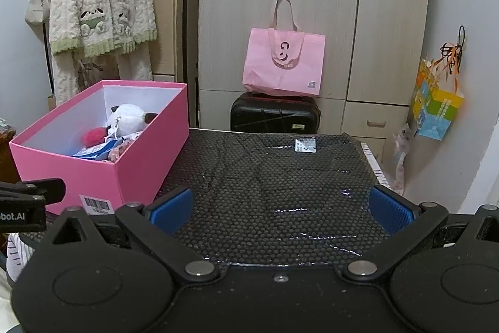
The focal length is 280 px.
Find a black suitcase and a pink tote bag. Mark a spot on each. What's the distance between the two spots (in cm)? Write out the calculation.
Black suitcase: at (254, 112), depth ≈ 107.4 cm
Pink tote bag: at (283, 61), depth ≈ 108.5 cm
Offset in the image plane ≈ 23.8 cm
Depth offset = 108.5 - 107.4 = 1.1 cm
Distance = √(offset in the image plane² + depth offset²) = √(23.8² + 1.1²) = 23.8 cm
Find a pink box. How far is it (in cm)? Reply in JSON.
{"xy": [88, 112], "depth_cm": 44.0}
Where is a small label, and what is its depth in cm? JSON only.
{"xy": [94, 206], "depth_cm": 26.4}
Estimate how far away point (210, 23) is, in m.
1.133
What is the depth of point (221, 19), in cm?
112.6
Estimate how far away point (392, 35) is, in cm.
113.6
